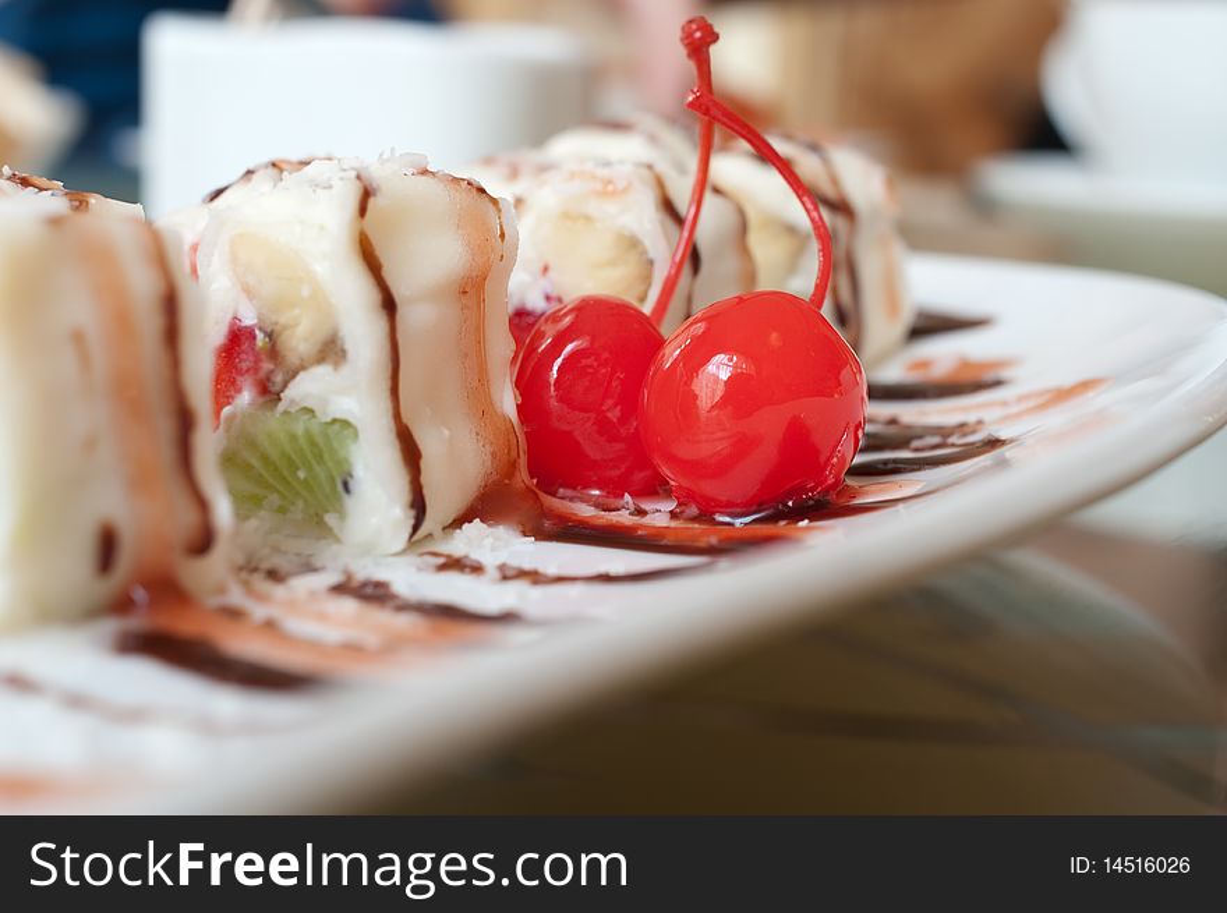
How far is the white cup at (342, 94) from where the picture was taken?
Around 32.9 cm.
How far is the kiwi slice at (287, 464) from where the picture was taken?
Around 18.4 cm.
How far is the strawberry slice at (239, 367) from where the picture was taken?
Around 18.5 cm.
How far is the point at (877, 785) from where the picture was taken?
Around 17.3 cm.
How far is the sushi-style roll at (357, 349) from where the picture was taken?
Around 18.0 cm.
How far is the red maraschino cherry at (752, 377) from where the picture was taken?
Around 18.8 cm.
